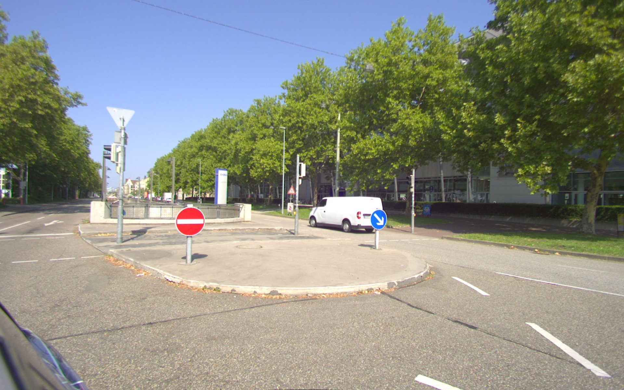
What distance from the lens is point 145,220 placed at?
623 inches

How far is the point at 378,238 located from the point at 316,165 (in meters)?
24.7

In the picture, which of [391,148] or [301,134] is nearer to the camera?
[391,148]

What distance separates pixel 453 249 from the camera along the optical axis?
12.2 metres

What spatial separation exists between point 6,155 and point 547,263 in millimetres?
52896

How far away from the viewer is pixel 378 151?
983 inches

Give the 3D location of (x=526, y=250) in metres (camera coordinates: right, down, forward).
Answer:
(8.56, 2.13, 12.65)

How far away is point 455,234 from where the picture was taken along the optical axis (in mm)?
18356

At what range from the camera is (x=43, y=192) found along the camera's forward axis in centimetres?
6861

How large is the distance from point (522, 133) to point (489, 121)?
2813mm

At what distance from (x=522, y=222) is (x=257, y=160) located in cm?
2716

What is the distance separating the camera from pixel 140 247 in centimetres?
1017

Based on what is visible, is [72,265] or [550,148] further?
[550,148]

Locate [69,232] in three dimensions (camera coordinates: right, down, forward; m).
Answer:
(-10.56, 1.68, 14.39)

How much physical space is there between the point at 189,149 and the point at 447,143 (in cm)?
6285

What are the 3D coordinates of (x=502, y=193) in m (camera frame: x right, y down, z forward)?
(23.46, 0.00, 38.89)

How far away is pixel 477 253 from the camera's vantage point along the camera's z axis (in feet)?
36.6

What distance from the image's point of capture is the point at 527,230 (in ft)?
69.0

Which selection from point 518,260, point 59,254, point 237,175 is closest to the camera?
point 59,254

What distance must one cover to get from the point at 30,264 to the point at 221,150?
49.9 metres

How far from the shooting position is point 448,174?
154 feet

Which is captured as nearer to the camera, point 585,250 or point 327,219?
point 585,250

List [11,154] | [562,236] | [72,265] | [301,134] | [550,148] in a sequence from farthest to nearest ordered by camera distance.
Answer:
[11,154], [301,134], [562,236], [550,148], [72,265]
